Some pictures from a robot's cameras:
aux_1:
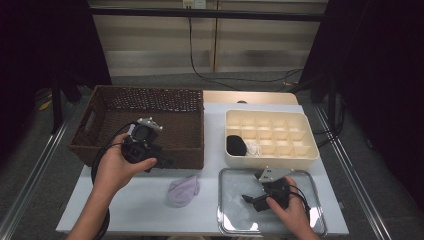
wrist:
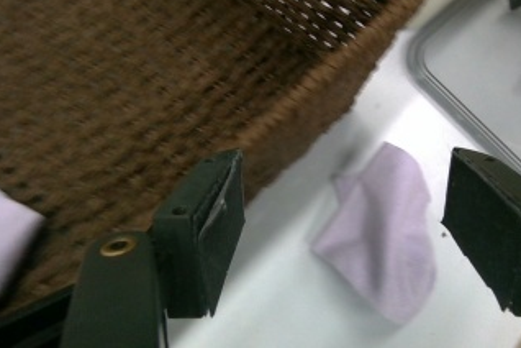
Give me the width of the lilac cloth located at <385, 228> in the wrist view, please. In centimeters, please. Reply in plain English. Roughly 8.7 cm.
